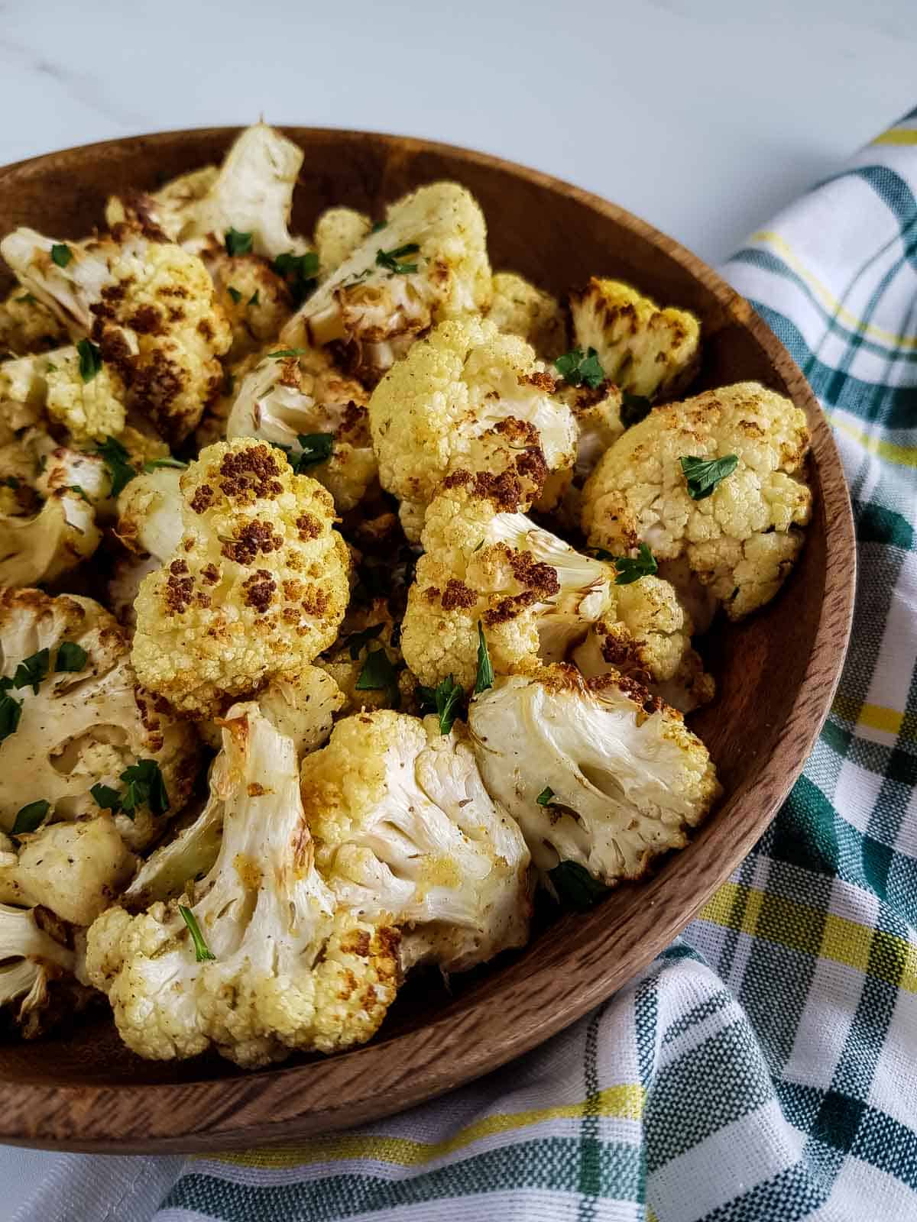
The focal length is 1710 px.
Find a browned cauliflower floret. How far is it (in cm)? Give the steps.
Pixel: (241, 580)
Edges: (189, 712), (285, 457)
Apparent size = sqrt((285 - 189)**2 + (712 - 457)**2) = 272 px
Actual size ~ 4.9 cm
Distance = focal length * actual size / apparent size = 1710 * 4.9 / 272 = 30.8 cm
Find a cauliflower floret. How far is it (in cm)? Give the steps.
Pixel: (248, 934)
Edges: (221, 1054), (293, 743)
Apparent size = sqrt((293 - 221)**2 + (1054 - 743)**2) = 319 px
Actual size ~ 5.4 cm
Distance = focal length * actual size / apparent size = 1710 * 5.4 / 319 = 28.9 cm
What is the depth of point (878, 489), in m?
0.403
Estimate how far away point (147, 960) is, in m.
0.291
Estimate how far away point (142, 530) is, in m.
0.336
